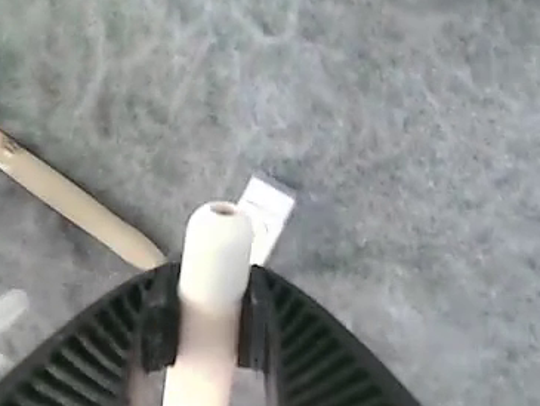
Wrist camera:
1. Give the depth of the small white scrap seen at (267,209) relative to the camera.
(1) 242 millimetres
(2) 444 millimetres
(1) 242 millimetres
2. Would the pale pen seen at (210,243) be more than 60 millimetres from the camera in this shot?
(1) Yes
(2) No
(1) Yes
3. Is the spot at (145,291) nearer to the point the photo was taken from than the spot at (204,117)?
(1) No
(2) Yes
(2) Yes
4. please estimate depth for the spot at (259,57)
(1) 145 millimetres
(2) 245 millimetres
(2) 245 millimetres
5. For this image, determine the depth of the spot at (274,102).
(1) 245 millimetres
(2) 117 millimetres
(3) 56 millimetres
(1) 245 millimetres
